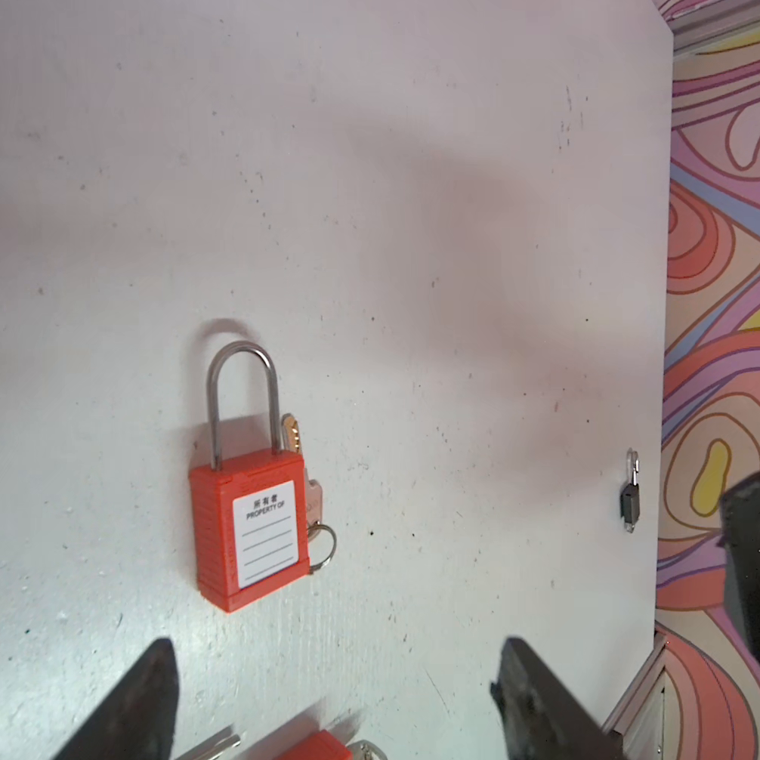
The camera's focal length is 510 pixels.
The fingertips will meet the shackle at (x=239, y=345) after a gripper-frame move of 35 millimeters left, 13 millimeters up and 117 millimeters forward.
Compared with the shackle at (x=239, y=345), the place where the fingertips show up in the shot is lower.
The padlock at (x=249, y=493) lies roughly 89 millimeters from the fingertips.
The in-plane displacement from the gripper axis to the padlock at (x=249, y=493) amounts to 29 millimeters left and 24 millimeters down.
